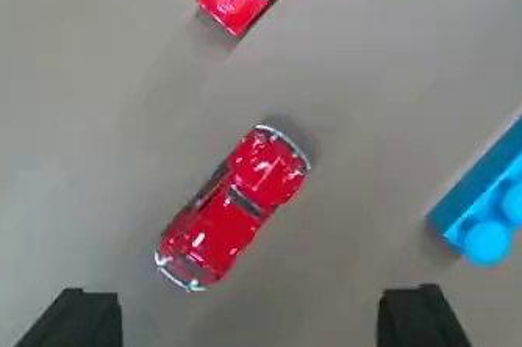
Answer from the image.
(1) What's the camera's distance to the small glossy red toy car, in millimetres? Format: JSON
Solution: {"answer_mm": 358}
(2) Across, is the small glossy red toy car bigger than 100 mm? Format: JSON
Solution: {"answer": false}
(3) Roughly how long would you say the small glossy red toy car is, in millimetres? Format: JSON
Solution: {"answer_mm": 119}
